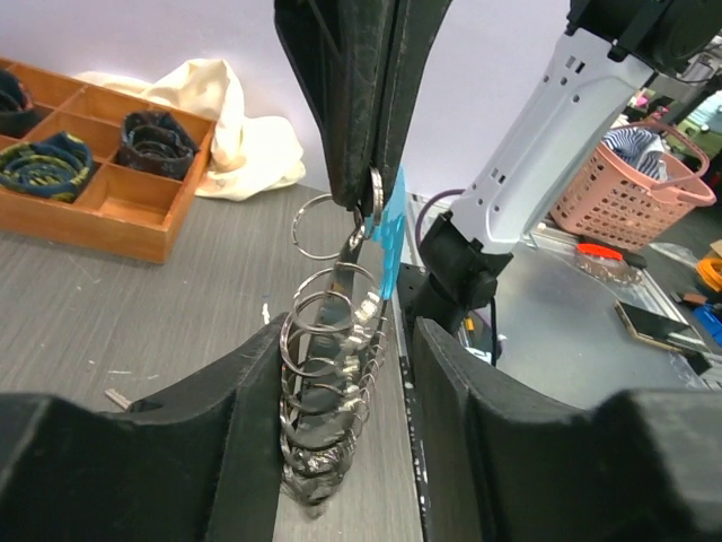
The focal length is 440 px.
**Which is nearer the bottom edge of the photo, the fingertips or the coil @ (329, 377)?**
the coil @ (329, 377)

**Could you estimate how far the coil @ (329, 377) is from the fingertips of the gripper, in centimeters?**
approximately 2.9 cm

